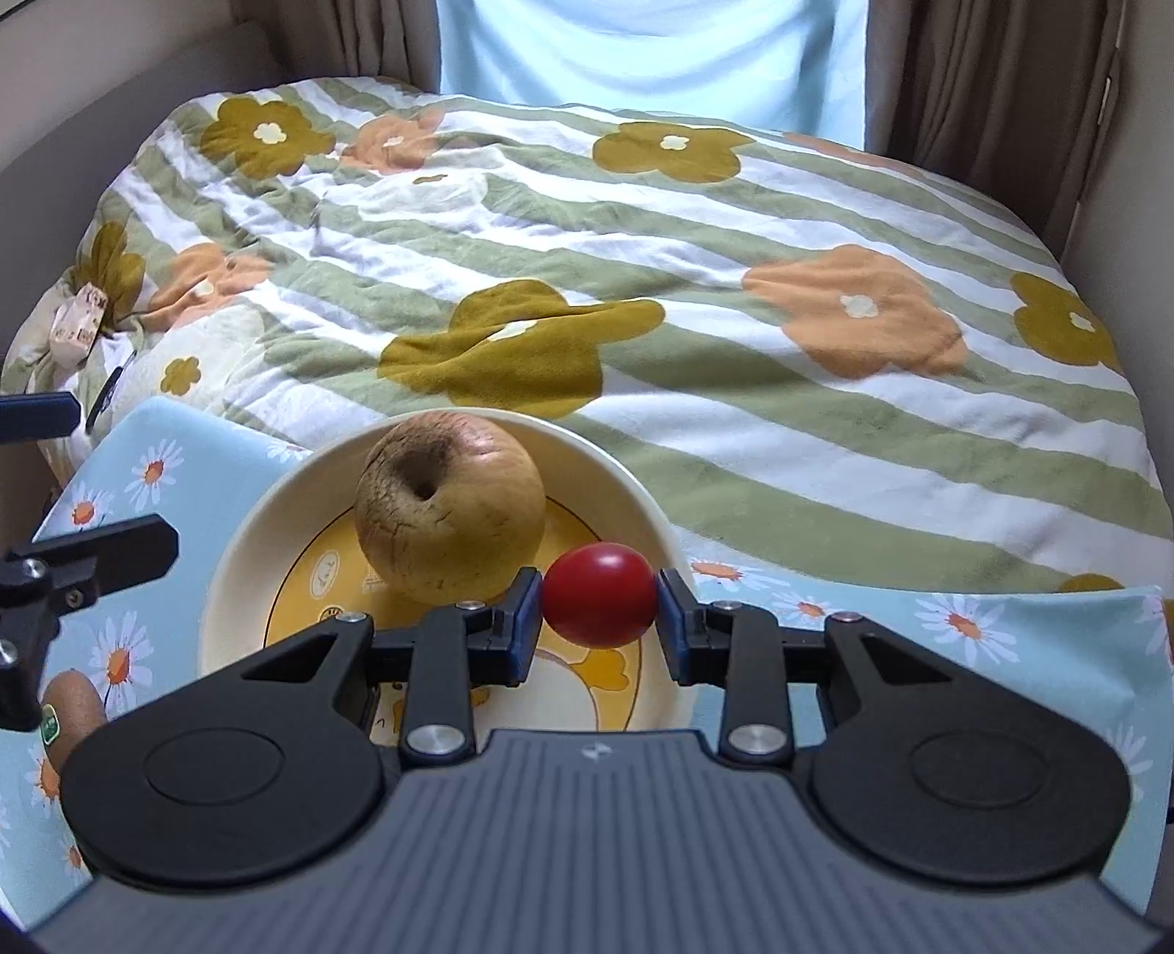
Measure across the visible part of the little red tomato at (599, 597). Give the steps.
Physical span ≈ 2.7 cm
Opposite edges: (599, 542), (599, 648)
Apparent span = 648 - 542 = 106 px
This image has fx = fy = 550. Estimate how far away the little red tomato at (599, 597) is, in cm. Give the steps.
Distance = focal length · physical span / apparent span = 550 · 2.7 / 106 = 14.0 cm
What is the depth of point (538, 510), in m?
0.189
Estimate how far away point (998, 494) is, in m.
0.415
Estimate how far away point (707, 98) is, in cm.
111.6
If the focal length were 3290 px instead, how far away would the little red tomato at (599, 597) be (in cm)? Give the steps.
Distance = focal length · physical span / apparent span = 3290 · 2.7 / 106 = 83.8 cm
